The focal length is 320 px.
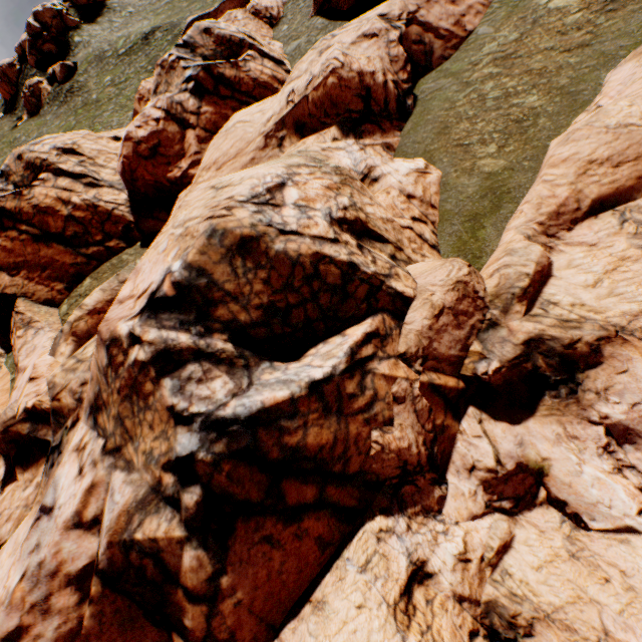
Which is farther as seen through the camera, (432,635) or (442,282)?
(442,282)

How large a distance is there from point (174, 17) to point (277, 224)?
199 ft

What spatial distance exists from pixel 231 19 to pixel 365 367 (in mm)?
40186

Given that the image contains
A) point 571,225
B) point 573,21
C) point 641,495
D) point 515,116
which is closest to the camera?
point 641,495

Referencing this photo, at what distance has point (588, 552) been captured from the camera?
21.2 feet

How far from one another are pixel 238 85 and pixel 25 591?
27414 millimetres

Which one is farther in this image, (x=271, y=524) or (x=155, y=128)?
(x=155, y=128)

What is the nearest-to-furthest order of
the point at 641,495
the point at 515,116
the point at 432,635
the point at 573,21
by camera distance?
1. the point at 432,635
2. the point at 641,495
3. the point at 515,116
4. the point at 573,21

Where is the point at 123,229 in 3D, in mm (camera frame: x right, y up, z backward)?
(-13999, 6518, -22797)

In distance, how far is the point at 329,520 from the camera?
720cm

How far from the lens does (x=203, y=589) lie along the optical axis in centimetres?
654

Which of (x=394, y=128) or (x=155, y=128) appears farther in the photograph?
(x=155, y=128)

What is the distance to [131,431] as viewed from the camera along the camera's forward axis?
743 centimetres

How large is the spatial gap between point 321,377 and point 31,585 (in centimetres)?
746

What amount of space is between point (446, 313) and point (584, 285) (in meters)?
3.48

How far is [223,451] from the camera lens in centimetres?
641

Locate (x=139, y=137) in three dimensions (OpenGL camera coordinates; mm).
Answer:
(-12136, 12271, -21516)

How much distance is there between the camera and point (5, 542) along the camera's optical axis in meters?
13.5

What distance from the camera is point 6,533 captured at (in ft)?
45.0

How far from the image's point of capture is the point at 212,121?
21969 millimetres

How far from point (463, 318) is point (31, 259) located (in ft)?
94.7

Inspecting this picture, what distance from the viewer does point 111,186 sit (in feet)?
80.0

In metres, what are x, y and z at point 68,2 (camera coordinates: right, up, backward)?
(-45.22, 57.08, -57.53)
